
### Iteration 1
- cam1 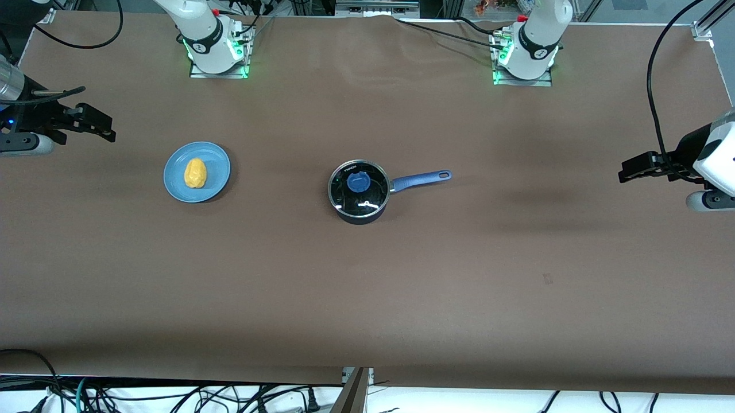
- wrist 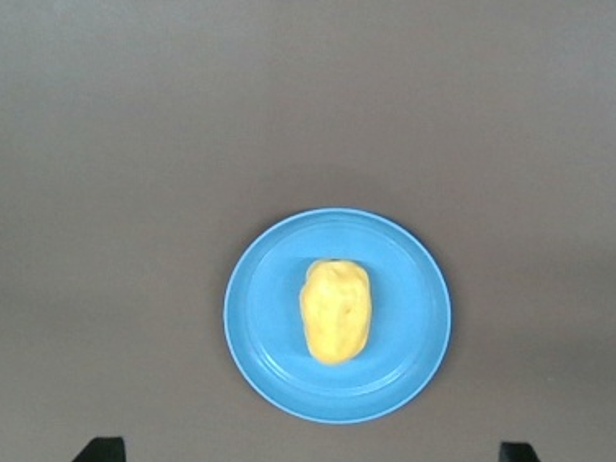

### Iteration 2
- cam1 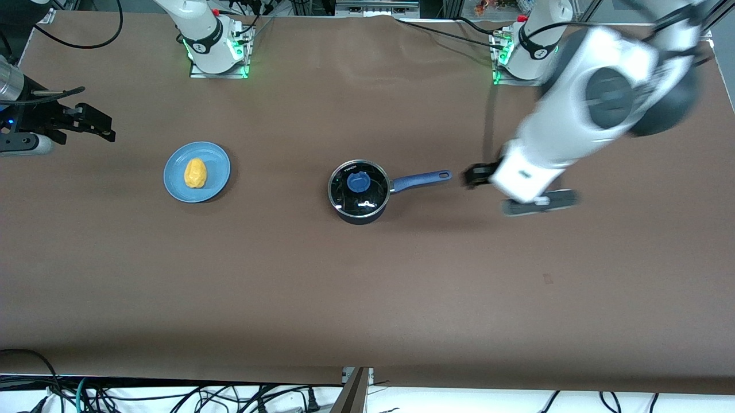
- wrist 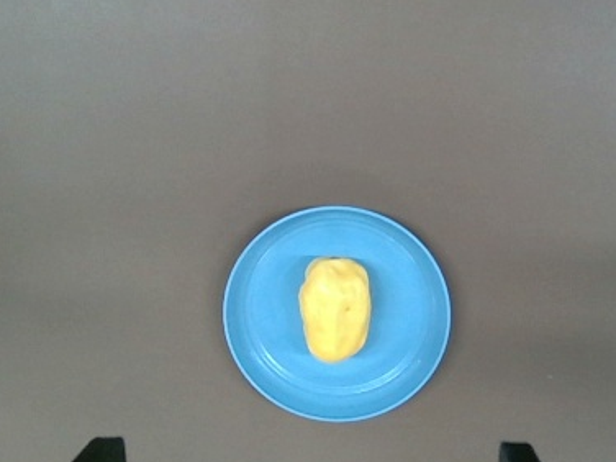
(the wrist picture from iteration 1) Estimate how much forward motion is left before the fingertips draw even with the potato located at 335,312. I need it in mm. About 350 millimetres.
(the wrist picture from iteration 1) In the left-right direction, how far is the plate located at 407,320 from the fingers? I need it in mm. 57 millimetres right.
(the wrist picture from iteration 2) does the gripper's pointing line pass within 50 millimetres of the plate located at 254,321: Nope.
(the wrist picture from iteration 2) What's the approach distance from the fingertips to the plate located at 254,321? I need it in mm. About 401 millimetres.
